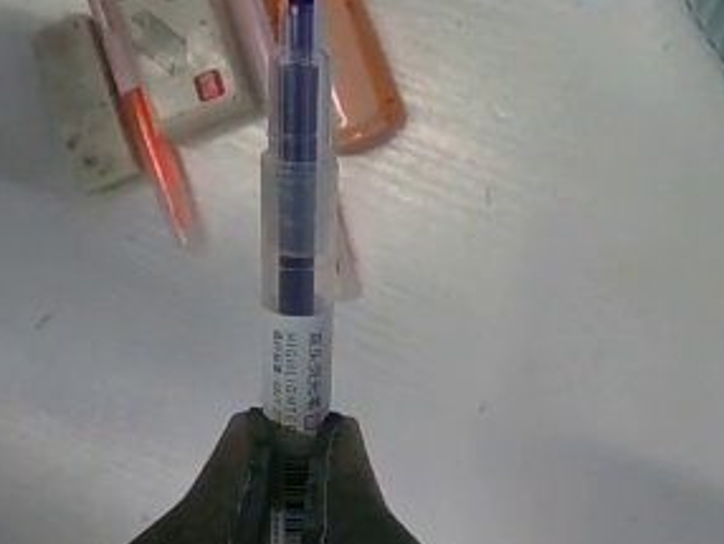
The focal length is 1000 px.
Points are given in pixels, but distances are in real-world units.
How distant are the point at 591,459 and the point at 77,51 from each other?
199mm

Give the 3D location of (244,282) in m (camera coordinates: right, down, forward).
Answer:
(-0.037, 0.003, 0.309)

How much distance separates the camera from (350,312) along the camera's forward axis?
30.2 centimetres

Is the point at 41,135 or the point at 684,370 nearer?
the point at 684,370

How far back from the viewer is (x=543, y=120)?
290mm

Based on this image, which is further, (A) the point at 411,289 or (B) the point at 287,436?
(A) the point at 411,289

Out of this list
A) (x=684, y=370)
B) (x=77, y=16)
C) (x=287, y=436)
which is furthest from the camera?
(x=77, y=16)

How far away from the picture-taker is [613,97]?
0.936 feet

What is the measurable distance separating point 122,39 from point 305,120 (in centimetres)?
20.2

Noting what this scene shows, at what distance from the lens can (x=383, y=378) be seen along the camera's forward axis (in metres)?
0.300

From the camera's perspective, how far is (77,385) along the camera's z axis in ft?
1.056

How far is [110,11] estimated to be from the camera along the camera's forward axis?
308 millimetres

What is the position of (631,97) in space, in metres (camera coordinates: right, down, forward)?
(0.076, -0.049, 0.284)

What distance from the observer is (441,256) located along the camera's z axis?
29.6 cm

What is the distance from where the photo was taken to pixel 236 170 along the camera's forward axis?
1.015ft

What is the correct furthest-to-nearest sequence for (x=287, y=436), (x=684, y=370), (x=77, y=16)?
(x=77, y=16)
(x=684, y=370)
(x=287, y=436)

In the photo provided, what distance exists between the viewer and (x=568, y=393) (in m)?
0.289

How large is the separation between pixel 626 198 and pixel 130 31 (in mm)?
154

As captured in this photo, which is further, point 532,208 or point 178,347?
point 178,347

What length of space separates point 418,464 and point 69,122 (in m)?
0.151

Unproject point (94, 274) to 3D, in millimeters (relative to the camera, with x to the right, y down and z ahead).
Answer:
(-87, 1, 320)

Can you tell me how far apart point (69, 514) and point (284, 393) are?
21.6 cm

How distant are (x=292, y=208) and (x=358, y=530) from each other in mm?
46
